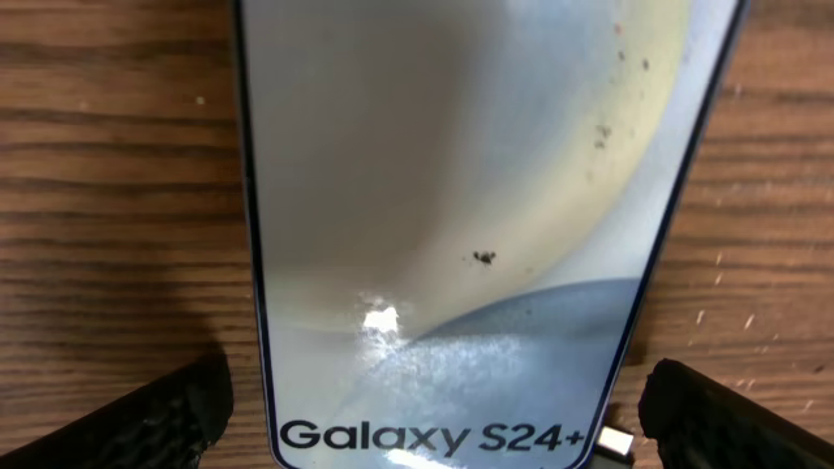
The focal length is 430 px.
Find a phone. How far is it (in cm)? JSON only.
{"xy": [473, 129], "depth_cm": 6.9}
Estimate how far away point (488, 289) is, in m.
0.082
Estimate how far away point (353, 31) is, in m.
0.062
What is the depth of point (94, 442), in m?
0.066
